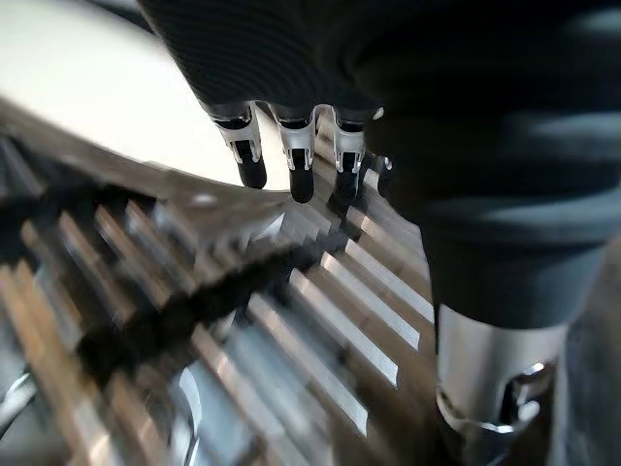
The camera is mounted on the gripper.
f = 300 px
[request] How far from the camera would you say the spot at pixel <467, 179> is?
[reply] About 5 centimetres.
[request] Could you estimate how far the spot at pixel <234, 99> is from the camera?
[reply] About 8 centimetres.
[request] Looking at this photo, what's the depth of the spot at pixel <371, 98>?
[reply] About 6 centimetres.
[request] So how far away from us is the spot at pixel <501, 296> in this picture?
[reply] About 6 centimetres.
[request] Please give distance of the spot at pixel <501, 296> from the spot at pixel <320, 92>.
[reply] About 6 centimetres.
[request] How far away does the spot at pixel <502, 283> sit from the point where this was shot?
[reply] About 6 centimetres.
